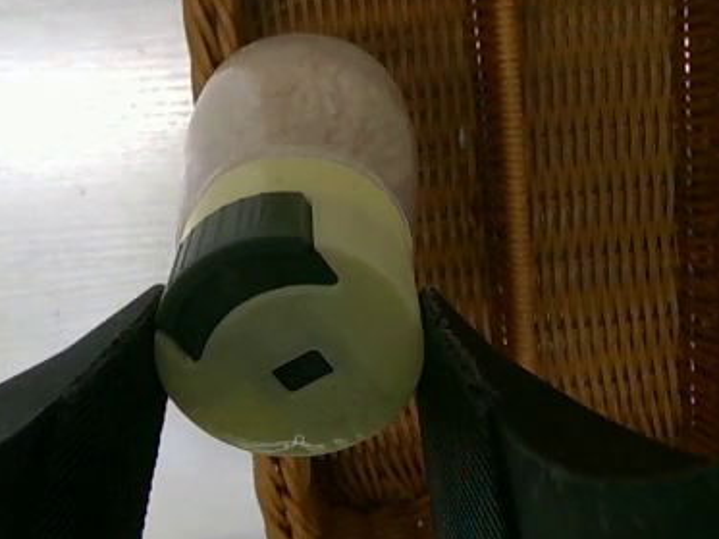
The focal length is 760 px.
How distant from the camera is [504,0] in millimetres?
249

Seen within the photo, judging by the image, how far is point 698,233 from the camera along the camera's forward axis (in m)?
0.32

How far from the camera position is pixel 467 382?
9.8cm

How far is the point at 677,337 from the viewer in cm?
34.2

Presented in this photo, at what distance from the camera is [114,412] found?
10.7 cm

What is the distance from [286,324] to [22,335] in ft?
0.81

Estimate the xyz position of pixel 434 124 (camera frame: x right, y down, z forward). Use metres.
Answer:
(0.031, -0.060, 0.310)

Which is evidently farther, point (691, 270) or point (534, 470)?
point (691, 270)

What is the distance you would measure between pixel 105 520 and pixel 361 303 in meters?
0.05

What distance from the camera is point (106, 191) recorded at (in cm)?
31.3

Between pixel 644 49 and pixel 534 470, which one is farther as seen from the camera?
pixel 644 49

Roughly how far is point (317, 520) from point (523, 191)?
156 millimetres

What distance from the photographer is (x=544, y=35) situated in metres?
0.30

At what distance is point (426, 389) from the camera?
130 mm

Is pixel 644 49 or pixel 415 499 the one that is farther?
pixel 415 499

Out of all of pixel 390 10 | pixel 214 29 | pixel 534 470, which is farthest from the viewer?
pixel 390 10

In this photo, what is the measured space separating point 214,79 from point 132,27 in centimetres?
12.5

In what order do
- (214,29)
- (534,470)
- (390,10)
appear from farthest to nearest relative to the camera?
(390,10)
(214,29)
(534,470)

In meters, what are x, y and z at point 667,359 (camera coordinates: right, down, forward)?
(0.136, 0.039, 0.345)

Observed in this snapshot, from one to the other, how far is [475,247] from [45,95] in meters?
0.19

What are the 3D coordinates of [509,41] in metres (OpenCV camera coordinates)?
(0.050, -0.077, 0.251)

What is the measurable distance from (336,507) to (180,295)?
9.60 inches

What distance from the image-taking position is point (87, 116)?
304 mm
